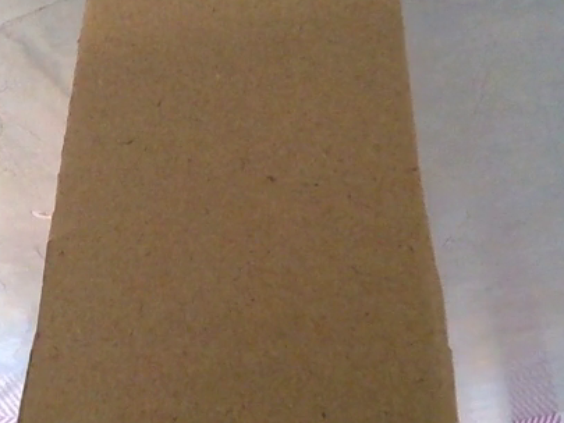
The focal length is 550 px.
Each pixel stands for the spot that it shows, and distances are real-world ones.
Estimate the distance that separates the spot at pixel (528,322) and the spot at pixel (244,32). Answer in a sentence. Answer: The spot at pixel (528,322) and the spot at pixel (244,32) sit about 12.7 inches from each other.
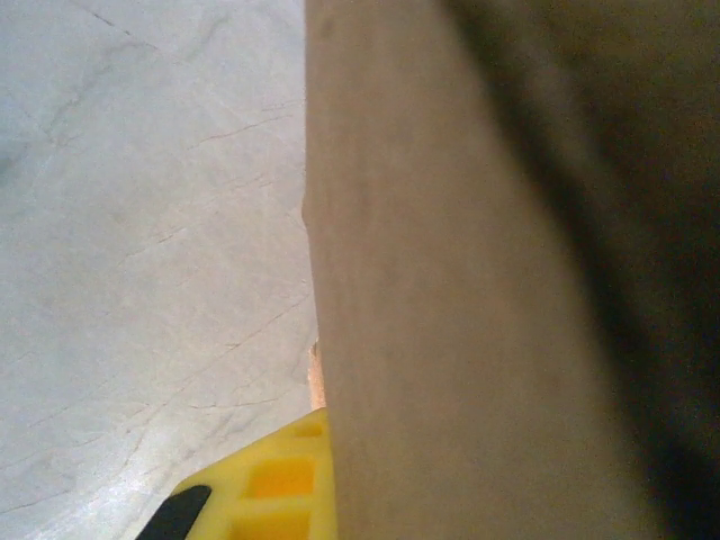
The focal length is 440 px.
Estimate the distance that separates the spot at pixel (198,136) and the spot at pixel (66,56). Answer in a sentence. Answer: The spot at pixel (198,136) and the spot at pixel (66,56) sit about 2.8 inches from each other.
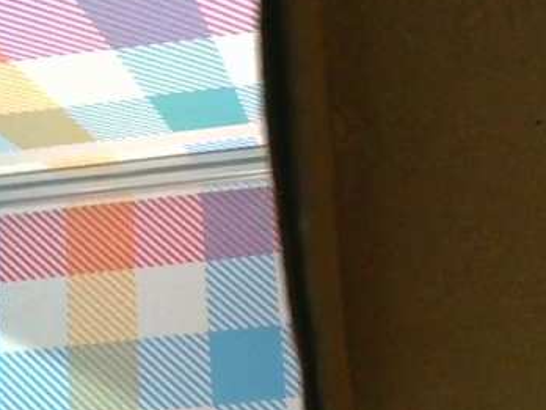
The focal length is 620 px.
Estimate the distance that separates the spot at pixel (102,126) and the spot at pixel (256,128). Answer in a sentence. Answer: The spot at pixel (102,126) and the spot at pixel (256,128) sit about 6.5 inches from each other.
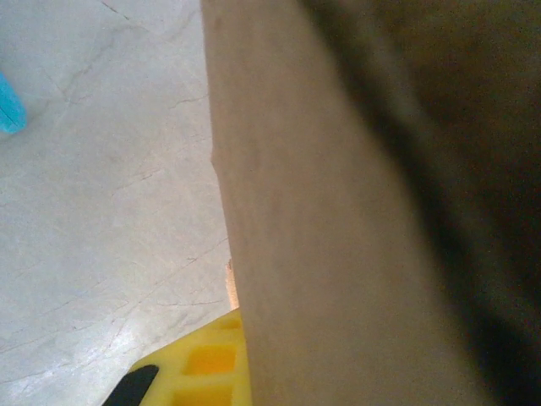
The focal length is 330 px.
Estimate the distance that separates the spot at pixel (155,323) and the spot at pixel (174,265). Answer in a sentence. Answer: The spot at pixel (155,323) and the spot at pixel (174,265) sit about 1.9 inches from each other.
